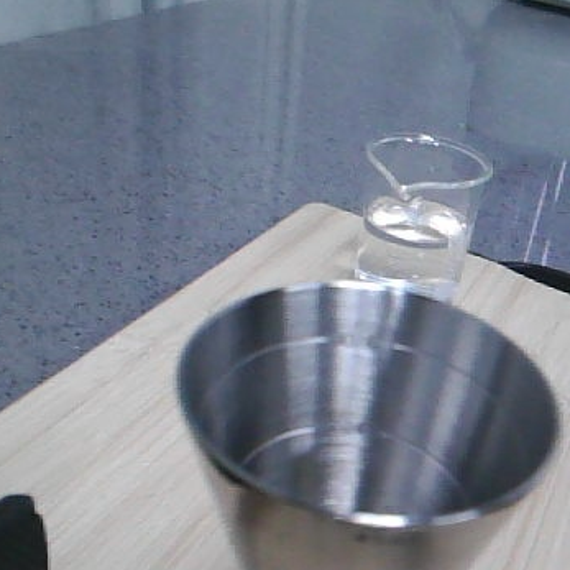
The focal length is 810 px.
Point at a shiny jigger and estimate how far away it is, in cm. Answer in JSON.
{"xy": [372, 427], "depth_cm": 13.0}
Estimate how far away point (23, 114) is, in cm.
49.7
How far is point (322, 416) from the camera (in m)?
0.129
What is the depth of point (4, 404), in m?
0.278
